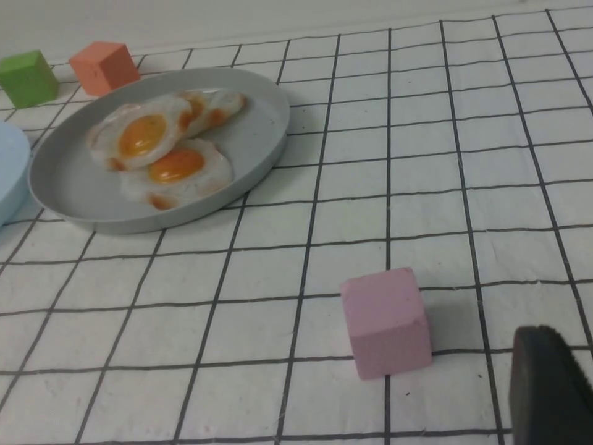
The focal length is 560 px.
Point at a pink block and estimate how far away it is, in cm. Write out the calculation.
Location: (382, 298)
Endpoints: (376, 274), (397, 373)
Size in the image = sqrt((397 - 376)^2 + (373 - 274)^2) = 101 px
Real size ≈ 4.7 cm
Distance = focal length * real size / size in the image = 560 * 4.7 / 101 = 26.1 cm
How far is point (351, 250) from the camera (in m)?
0.325
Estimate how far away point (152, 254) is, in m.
0.343
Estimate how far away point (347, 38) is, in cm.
52.5
